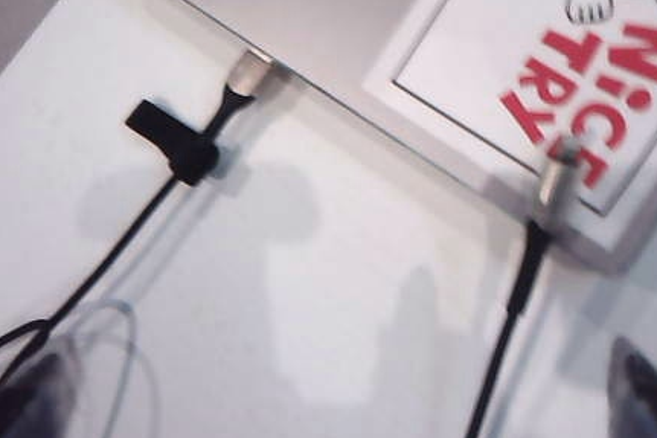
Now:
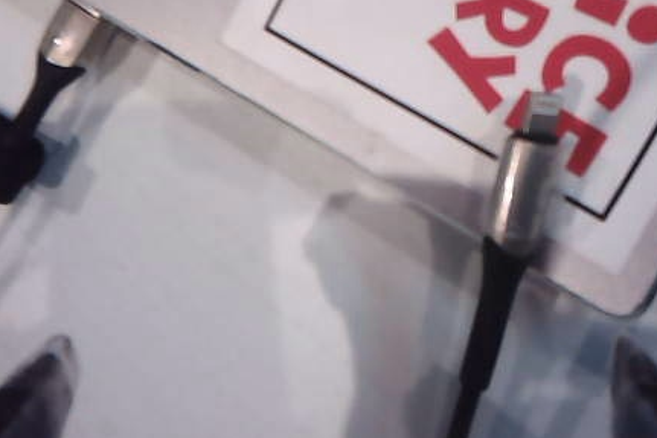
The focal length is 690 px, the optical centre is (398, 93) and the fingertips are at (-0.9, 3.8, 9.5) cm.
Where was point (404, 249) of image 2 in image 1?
[470, 228]
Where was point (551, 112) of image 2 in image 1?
[575, 148]
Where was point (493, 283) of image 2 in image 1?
[530, 252]
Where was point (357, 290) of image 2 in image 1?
[435, 253]
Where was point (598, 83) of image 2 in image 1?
[606, 133]
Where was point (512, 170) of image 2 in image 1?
[549, 181]
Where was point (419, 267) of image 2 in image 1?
[479, 245]
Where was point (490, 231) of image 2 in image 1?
[532, 216]
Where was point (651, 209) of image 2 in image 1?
[634, 213]
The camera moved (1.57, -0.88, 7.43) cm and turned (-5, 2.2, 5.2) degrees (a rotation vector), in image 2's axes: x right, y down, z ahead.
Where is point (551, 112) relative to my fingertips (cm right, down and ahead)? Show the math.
Match in image 1: (575, 148)
Lens distortion: small
Corrected for the turn = (575, 148) rotated by (5, -2.2, -5.2) degrees = (548, 73)
Parallax in y = 73 − 112 = -39 px
Pixels from centre = 73 − 93 = -20 px
Depth = (focal length × move down − pixels from centre × move ahead) ÷ parallax = (690 × (-0.88) − (-20) × 7.43) ÷ (-39) = (-607.2 − (-148.6)) ÷ (-39) = -458.6 ÷ (-39) = 11.8 cm
Right of the camera = (x − centre x) × depth ÷ focal length = (551 − 398) × 11.8 ÷ 690 = 2.6 cm
Down from the camera = (y − centre y) × depth ÷ focal length = (112 − 93) × 11.8 ÷ 690 = 0.3 cm
From the fingertips = (right, down, depth) − fingertips = (2.6, 0.3, 11.8) − (-0.9, 3.8, 9.5) = (3.5, -3.5, 2.3) cm
Is that point where the fingertips would close? no
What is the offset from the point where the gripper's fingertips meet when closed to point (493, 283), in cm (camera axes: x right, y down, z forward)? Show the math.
Match in image 1: (530, 252)
Lens distortion: small
Corrected for the turn = (530, 252) rotated by (5, -2.2, -5.2) degrees = (512, 178)
Parallax in y = 178 − 283 = -105 px
Pixels from centre = 178 − 93 = 85 px
Depth = (focal length × move down − pixels from centre × move ahead) ÷ parallax = (690 × (-0.88) − 85 × 7.43) ÷ (-105) = (-607.2 − 631.55) ÷ (-105) = -1238.75 ÷ (-105) = 11.8 cm
Right of the camera = (x − centre x) × depth ÷ focal length = (493 − 398) × 11.8 ÷ 690 = 1.6 cm
Down from the camera = (y − centre y) × depth ÷ focal length = (283 − 93) × 11.8 ÷ 690 = 3.2 cm
From the fingertips = (right, down, depth) − fingertips = (1.6, 3.2, 11.8) − (-0.9, 3.8, 9.5) = (2.5, -0.6, 2.3) cm
Is that point where the fingertips would close? no
